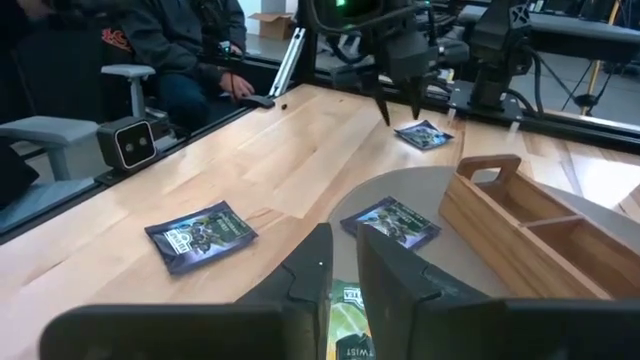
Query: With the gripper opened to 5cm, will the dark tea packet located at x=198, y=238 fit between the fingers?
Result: No.
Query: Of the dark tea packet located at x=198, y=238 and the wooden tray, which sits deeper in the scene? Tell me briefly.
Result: The dark tea packet, I'd say.
